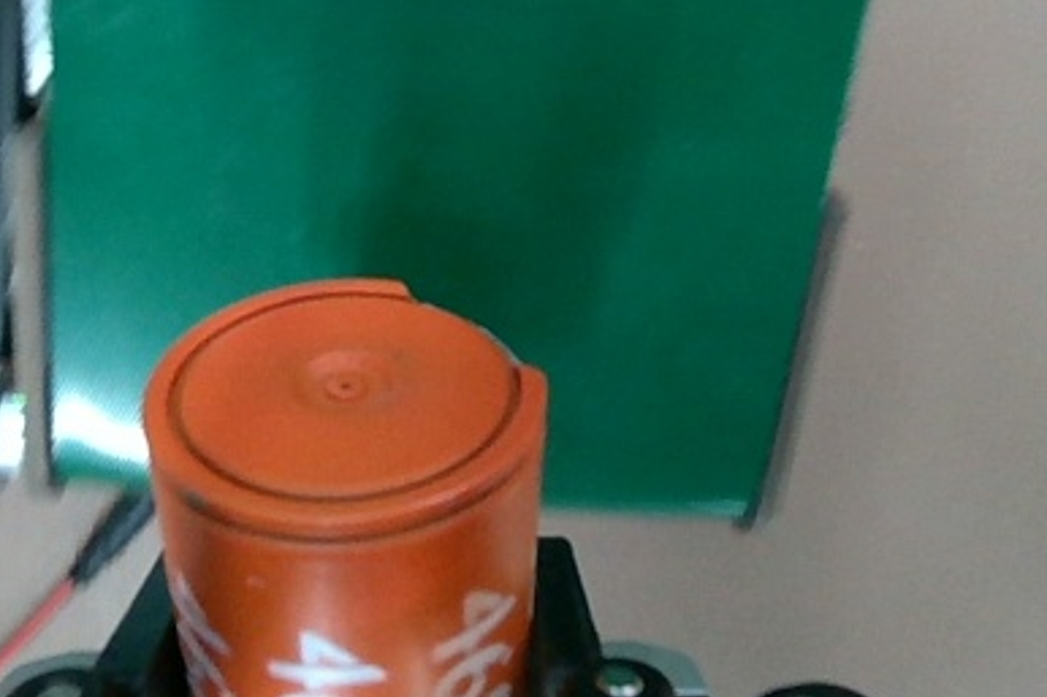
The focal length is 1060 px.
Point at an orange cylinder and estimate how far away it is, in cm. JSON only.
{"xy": [345, 437], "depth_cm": 10.8}
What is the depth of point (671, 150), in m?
0.197
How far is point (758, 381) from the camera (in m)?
0.213
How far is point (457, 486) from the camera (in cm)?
10.3
